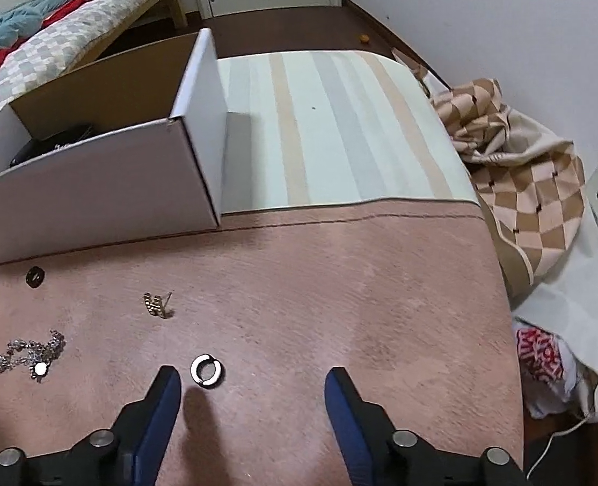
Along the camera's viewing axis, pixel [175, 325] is 138 mm out.
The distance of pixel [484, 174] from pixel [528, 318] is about 280 mm.
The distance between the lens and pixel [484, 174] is 568 mm.
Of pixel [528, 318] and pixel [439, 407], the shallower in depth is pixel [439, 407].
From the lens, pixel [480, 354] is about 128 mm away.
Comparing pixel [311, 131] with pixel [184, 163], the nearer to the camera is pixel [184, 163].
